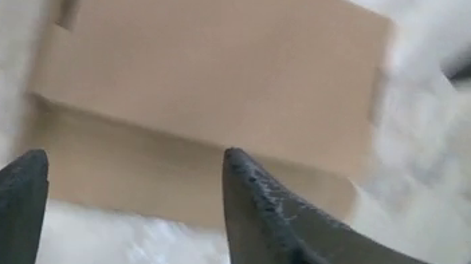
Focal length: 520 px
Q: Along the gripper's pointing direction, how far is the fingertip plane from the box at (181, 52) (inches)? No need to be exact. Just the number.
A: 4
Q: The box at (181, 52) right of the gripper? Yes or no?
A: yes
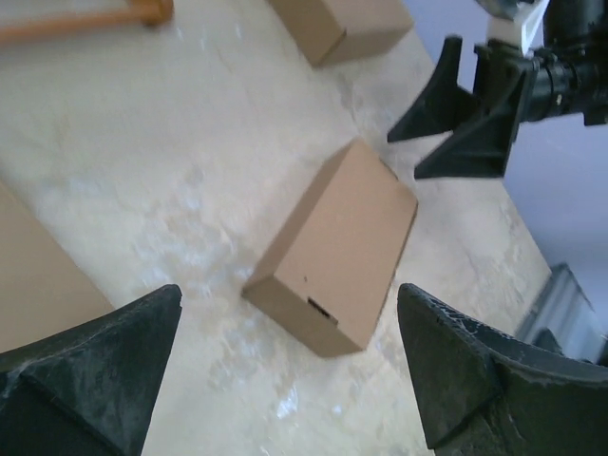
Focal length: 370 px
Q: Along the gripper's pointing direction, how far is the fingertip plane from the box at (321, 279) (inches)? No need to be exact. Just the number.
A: 3
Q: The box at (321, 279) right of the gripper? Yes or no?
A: yes
